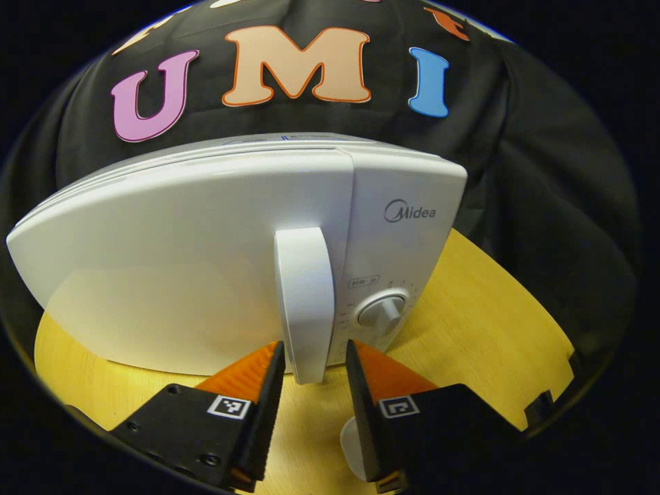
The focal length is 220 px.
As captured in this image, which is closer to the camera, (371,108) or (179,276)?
(179,276)

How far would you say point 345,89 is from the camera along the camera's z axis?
37.9 centimetres

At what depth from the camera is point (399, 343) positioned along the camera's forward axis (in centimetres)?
24.8

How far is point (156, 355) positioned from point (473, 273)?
502 mm

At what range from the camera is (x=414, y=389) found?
7.5 centimetres

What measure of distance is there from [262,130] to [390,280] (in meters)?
0.475

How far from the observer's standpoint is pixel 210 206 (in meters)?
0.077

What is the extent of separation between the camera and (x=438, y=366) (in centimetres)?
21.2

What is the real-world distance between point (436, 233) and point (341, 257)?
56 mm

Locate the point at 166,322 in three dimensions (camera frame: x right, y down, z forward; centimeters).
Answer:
(-11.1, 5.8, 11.1)

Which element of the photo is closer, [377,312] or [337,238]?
[337,238]

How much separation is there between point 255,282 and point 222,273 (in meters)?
0.018

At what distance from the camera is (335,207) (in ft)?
0.297

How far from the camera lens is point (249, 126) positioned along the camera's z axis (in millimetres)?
406

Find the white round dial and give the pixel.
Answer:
(382, 313)

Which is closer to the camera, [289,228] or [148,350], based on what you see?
[289,228]

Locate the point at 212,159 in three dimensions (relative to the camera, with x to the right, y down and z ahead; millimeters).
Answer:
(-48, -42, 76)

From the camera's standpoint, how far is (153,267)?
0.086m
